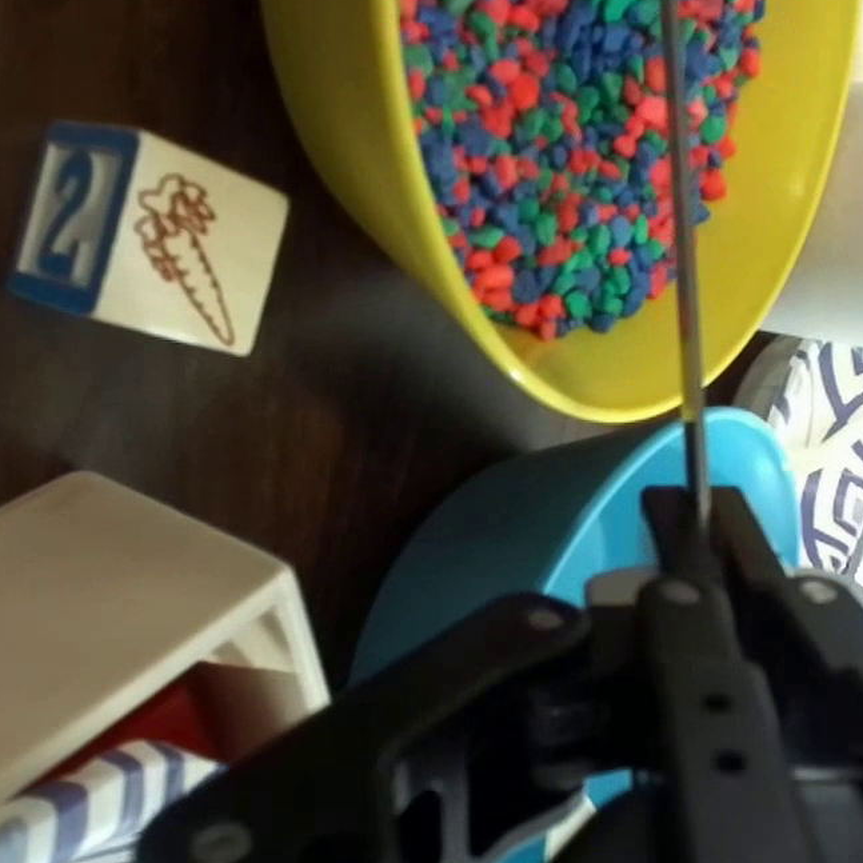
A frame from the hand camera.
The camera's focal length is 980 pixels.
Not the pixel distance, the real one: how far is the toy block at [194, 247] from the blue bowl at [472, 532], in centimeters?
roughly 10.1 centimeters

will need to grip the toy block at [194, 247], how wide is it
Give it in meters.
roughly 0.040 meters

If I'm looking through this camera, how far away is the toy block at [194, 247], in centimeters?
roughly 15.9 centimeters

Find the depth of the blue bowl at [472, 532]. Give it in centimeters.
roughly 23.4 centimeters

